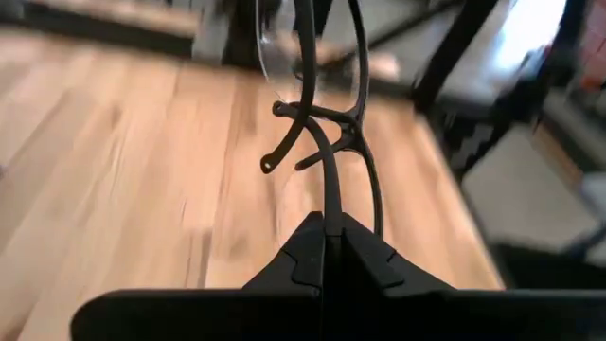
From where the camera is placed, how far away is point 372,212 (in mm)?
411

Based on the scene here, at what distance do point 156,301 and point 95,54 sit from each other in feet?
1.896

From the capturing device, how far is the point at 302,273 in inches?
2.52

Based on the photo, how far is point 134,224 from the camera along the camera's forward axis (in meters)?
0.317

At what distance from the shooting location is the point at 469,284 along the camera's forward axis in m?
0.375

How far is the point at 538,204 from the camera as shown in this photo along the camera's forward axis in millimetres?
1775

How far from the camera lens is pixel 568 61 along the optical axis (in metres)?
0.583

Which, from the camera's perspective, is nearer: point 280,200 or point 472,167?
point 280,200

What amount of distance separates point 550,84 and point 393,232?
1.661 ft

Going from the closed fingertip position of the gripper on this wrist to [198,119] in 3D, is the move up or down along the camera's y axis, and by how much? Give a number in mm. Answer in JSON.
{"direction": "up", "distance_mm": 97}

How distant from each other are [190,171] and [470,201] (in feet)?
1.360

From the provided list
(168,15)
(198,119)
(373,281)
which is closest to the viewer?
(373,281)

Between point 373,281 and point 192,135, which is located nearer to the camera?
point 373,281

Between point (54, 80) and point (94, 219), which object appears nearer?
point (94, 219)

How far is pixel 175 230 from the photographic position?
32.4cm

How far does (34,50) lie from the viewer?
0.446 metres

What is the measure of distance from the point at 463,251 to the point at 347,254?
1.267 feet

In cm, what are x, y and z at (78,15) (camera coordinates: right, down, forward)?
(-38.0, -26.4, 50.7)

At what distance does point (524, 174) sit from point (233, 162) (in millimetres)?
2144

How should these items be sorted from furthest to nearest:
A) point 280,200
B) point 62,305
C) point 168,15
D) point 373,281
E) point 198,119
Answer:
1. point 168,15
2. point 198,119
3. point 280,200
4. point 62,305
5. point 373,281

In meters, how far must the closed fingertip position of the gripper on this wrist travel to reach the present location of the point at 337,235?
0.018

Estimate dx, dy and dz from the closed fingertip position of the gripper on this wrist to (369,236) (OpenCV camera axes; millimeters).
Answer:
(7, -2, -26)

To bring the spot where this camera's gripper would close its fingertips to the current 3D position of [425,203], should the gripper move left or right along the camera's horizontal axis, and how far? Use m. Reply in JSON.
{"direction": "right", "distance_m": 0.167}

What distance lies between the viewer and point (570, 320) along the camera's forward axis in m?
0.036

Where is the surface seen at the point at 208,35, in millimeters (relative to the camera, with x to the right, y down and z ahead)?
(-174, -248, 549)

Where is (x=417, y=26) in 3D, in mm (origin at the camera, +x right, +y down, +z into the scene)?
(187, -245, 509)

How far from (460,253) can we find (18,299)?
468 mm
